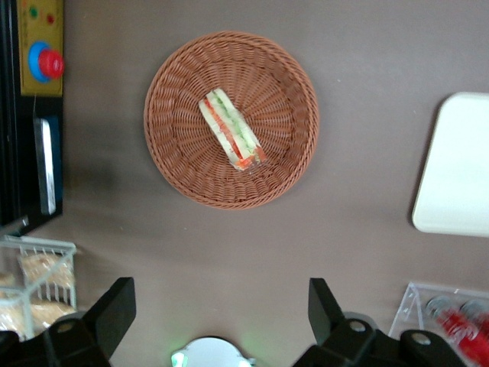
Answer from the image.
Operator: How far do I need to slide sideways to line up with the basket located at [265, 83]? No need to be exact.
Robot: Looks like 0.05 meters to the right.
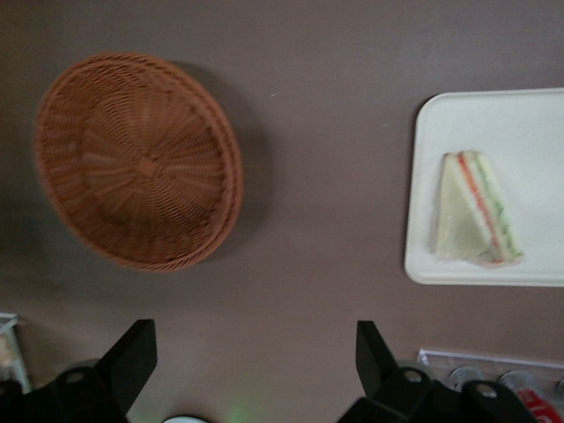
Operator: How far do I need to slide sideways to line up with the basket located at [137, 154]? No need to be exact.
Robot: Looks like 0.19 meters to the left.
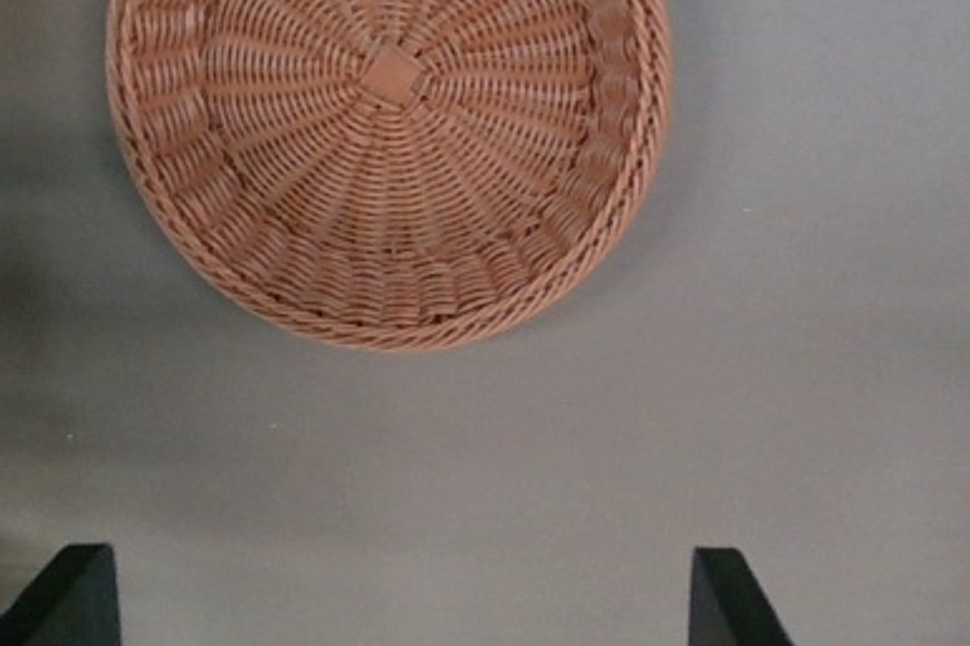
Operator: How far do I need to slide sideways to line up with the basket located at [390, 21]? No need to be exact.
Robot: Looks like 0.04 meters to the left.
